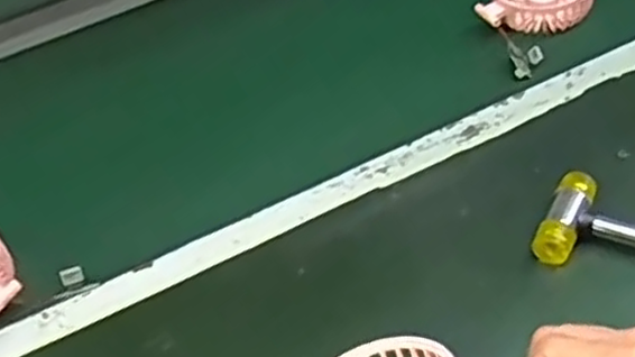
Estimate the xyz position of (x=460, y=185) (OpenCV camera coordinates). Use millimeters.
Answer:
(97, 5, 544)

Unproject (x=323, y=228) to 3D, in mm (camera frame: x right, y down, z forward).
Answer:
(6, 35, 565)

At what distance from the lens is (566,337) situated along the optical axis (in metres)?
0.364

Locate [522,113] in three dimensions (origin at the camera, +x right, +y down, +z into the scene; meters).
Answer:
(0.154, -0.049, 0.600)

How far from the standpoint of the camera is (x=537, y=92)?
61.7cm

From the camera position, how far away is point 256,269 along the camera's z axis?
555 mm

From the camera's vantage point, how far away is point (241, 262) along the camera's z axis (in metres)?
0.564

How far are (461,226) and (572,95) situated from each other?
0.153 m

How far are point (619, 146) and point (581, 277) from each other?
112 millimetres

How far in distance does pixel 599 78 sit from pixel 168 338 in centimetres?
36.4

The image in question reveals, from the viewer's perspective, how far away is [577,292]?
482 millimetres

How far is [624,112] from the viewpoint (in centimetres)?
55.8

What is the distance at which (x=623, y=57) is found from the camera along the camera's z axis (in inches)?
24.38

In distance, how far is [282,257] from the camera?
55.6 centimetres

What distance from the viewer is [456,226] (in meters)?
0.529
